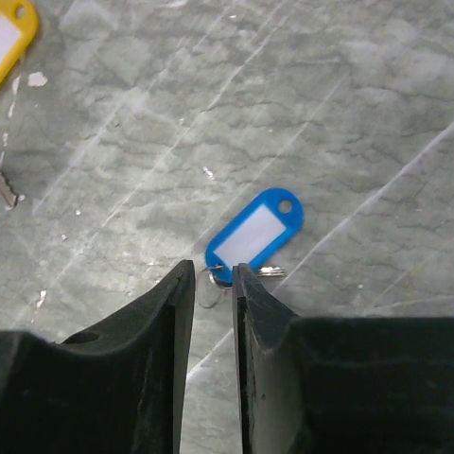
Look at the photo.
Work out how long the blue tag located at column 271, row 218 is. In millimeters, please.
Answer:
Roughly 49 mm.
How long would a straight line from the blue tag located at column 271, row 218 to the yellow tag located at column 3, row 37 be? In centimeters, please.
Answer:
Somewhere around 13.7 cm.
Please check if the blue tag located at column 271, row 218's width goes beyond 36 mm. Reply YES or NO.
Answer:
NO
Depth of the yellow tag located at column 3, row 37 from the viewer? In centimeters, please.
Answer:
It's about 15.5 cm away.
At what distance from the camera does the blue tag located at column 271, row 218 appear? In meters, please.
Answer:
I'd estimate 0.156 m.
